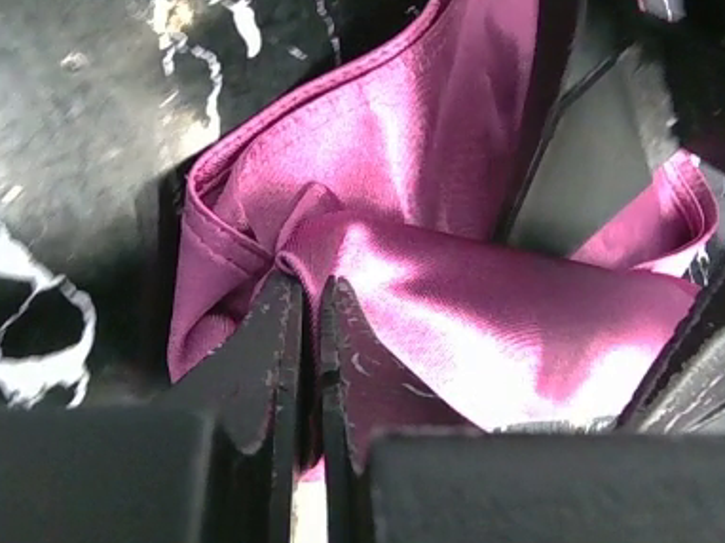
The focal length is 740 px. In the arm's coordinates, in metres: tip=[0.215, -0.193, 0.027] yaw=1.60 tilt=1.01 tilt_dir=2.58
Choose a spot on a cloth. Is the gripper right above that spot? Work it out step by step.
Cloth: pixel (372, 177)
Spot straight below the gripper: (317, 294)
Gap right in the image ≈ 0.030 m
Gap up in the image ≈ 0.022 m
Image right, in the arm's axes = (cos(yaw), sin(yaw)) = (cos(1.60), sin(1.60)) = (-0.029, 1.000)
Image up, in the arm's axes = (-sin(yaw), cos(yaw)) = (-1.000, -0.029)
Move = gap right * image right + gap up * image up = 0.030 * (-0.029, 1.000) + 0.022 * (-1.000, -0.029) = (-0.023, 0.029) m
Target = tip + move = (0.215, -0.193) + (-0.023, 0.029) = (0.192, -0.164) m
Length of the move = sqrt((-0.023)^2 + 0.029^2) = 0.037 m
Lined up (within 0.02 m)? 0.037 >= 0.02, so no
